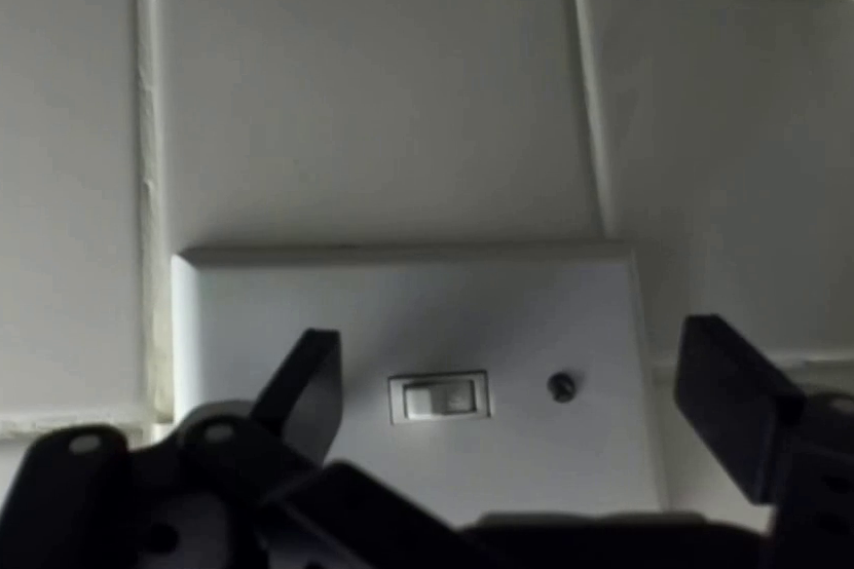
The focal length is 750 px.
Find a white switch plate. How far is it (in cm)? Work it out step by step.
Position in the image: (522, 315)
Opposite edges: (176, 389), (650, 383)
Apparent size = √((650 − 176)² + (389 − 383)²) = 474 px
True size ≈ 11.4 cm
Depth = focal length × true size ÷ apparent size = 750 × 11.4 ÷ 474 = 18.0 cm
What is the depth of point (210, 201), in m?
0.168
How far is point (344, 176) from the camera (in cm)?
17.8
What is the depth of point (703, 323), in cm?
16.4
